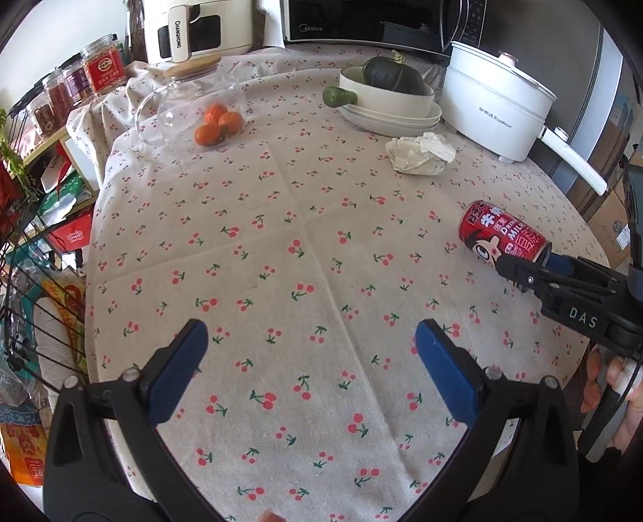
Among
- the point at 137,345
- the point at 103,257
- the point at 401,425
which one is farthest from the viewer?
the point at 103,257

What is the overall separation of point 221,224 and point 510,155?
479 millimetres

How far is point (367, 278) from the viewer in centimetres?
19.9

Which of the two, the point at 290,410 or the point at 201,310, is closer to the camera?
the point at 290,410

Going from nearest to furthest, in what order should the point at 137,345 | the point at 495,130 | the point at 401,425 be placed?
the point at 401,425 < the point at 137,345 < the point at 495,130

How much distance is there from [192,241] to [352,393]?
0.190 m

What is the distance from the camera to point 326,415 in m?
0.138

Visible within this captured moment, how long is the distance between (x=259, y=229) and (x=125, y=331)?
0.157m

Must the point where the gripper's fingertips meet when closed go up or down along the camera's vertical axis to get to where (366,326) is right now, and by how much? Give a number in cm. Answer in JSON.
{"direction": "down", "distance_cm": 2.1}

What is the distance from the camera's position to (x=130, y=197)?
0.834ft

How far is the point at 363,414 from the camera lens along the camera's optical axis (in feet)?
0.453

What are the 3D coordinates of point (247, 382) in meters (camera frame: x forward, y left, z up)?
(0.150, 0.043, -0.090)

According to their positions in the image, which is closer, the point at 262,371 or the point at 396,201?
the point at 262,371

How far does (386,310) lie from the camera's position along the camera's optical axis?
18.3cm

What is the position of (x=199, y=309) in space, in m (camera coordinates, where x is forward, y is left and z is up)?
(0.179, 0.088, -0.046)

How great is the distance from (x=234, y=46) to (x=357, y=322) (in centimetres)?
52.6

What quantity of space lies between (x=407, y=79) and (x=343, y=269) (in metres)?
0.293

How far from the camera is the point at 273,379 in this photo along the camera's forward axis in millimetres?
152

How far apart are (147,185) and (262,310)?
0.768 ft

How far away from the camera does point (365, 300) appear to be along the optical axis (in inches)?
7.40

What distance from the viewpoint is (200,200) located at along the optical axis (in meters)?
0.248

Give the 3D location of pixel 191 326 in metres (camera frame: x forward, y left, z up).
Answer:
(0.093, 0.051, -0.031)

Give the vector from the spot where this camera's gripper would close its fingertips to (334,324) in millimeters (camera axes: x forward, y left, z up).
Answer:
(45, -18, -18)

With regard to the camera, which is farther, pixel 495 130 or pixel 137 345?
pixel 495 130

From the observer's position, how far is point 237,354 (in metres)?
0.161

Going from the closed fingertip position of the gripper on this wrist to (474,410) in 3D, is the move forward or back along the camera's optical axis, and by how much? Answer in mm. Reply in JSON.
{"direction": "back", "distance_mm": 79}

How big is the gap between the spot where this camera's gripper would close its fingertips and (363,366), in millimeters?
65
